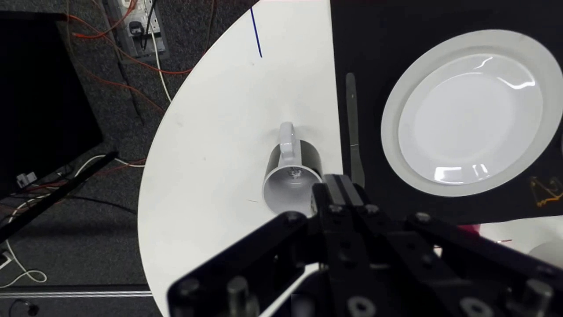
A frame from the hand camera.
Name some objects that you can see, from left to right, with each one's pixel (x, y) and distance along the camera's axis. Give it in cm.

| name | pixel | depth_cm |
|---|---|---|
| black monitor | [47, 120] | 108.7 |
| power outlet strip | [131, 35] | 119.0 |
| white mug | [294, 166] | 39.6 |
| black placemat | [376, 42] | 43.6 |
| white plate | [474, 111] | 45.6 |

